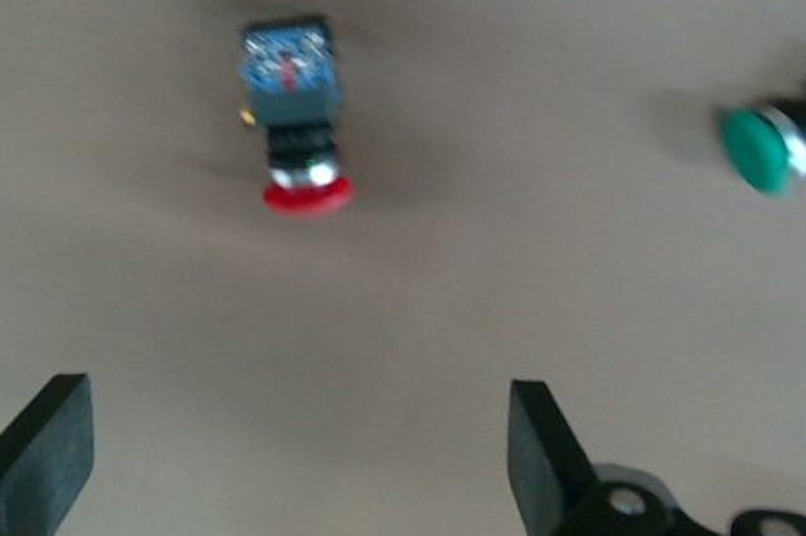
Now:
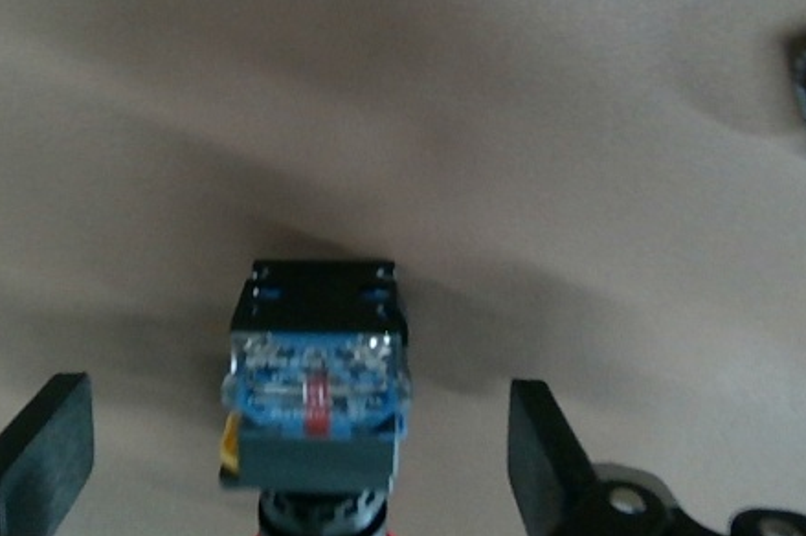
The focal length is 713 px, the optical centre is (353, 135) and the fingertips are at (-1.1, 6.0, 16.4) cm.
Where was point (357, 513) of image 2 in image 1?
[313, 135]
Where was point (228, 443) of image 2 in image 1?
[247, 107]
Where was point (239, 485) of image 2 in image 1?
[254, 125]
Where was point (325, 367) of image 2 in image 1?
[289, 50]
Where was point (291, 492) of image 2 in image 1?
[280, 128]
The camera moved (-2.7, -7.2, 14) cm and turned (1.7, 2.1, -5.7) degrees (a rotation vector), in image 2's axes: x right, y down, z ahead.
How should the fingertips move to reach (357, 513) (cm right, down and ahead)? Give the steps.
In image 1: (313, 135)
Lens distortion: small
Without the rotation = (313, 135) rotated by (-1.7, -2.1, 5.7) degrees = (286, 151)
Parallax in y = 151 - 513 = -362 px
Pixels from centre = 151 - 135 = 16 px
Depth = (focal length × move down - pixels from centre × move ahead) / parallax = (713 × (-7.2) - 16 × 14) / (-362) = (-5133.6 - 224) / (-362) = -5357.6 / (-362) = 14.8 cm
Right of the camera = (x - centre x) × depth / focal length = (357 - 353) × 14.8 / 713 = 0.1 cm
Down from the camera = (y - centre y) × depth / focal length = (513 - 135) × 14.8 / 713 = 7.8 cm
Offset = (right, down, depth) - fingertips = (0.1, 7.8, 14.8) - (-1.1, 6.0, 16.4) = (1.2, 1.8, -1.6) cm
Would the fingertips close on that exact spot? maybe
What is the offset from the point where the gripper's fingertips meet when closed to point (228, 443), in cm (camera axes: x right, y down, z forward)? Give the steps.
In image 1: (247, 107)
Lens distortion: small
Without the rotation = (247, 107) rotated by (-1.7, -2.1, 5.7) degrees = (223, 116)
Parallax in y = 116 - 443 = -327 px
Pixels from centre = 116 - 135 = -19 px
Depth = (focal length × move down - pixels from centre × move ahead) / parallax = (713 × (-7.2) - (-19) × 14) / (-327) = (-5133.6 - (-266)) / (-327) = -4867.6 / (-327) = 14.9 cm
Right of the camera = (x - centre x) × depth / focal length = (228 - 353) × 14.9 / 713 = -2.6 cm
Down from the camera = (y - centre y) × depth / focal length = (443 - 135) × 14.9 / 713 = 6.4 cm
Offset = (right, down, depth) - fingertips = (-2.6, 6.4, 14.9) - (-1.1, 6.0, 16.4) = (-1.5, 0.4, -1.5) cm
Would the fingertips close on that exact spot? yes
